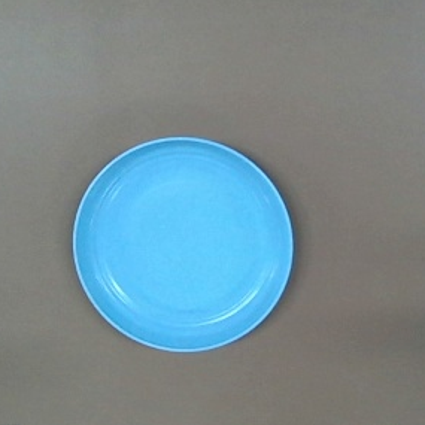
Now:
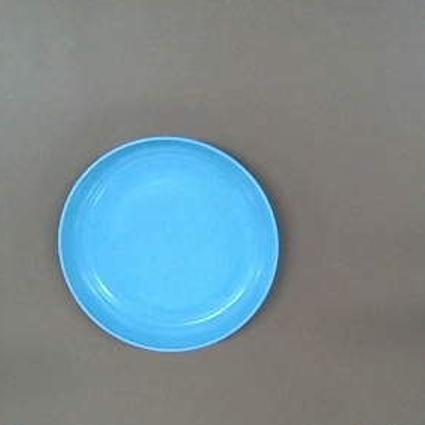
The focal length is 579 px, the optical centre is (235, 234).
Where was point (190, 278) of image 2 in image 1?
[203, 278]
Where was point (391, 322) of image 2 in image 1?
[402, 328]
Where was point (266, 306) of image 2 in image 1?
[278, 308]
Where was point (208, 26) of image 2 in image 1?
[228, 28]
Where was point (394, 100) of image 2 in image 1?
[411, 107]
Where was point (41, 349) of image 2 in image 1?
[51, 346]
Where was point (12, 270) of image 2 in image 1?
[25, 267]
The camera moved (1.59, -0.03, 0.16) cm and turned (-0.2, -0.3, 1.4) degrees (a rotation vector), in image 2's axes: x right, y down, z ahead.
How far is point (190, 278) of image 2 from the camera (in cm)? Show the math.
Same point in image 1: (203, 278)
Lens distortion: small
Without the rotation = (203, 278) rotated by (0.2, 0.3, -1.4) degrees = (207, 277)
Parallax in x = 207 - 190 = 17 px
Pixels from centre = 207 - 235 = -28 px
Depth = (focal length * move right - pixels from centre * move ahead) / parallax = (579 * 1.59 - (-28) * 0.16) / 17 = (920.61 - (-4.48)) / 17 = 925.09 / 17 = 54.4 cm
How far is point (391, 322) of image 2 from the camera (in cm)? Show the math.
Same point in image 1: (402, 328)
Lens distortion: small
Without the rotation = (402, 328) rotated by (0.2, 0.3, -1.4) degrees = (407, 322)
Parallax in x = 407 - 391 = 16 px
Pixels from centre = 407 - 235 = 172 px
Depth = (focal length * move right - pixels from centre * move ahead) / parallax = (579 * 1.59 - 172 * 0.16) / 16 = (920.61 - 27.52) / 16 = 893.09 / 16 = 55.8 cm
